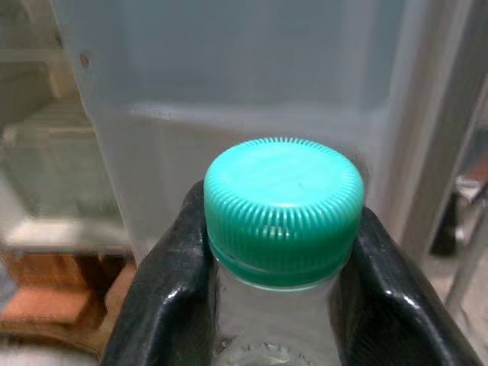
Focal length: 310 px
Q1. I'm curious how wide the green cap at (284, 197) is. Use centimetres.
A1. 3.2 centimetres.

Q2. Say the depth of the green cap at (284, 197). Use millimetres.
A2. 58 millimetres.

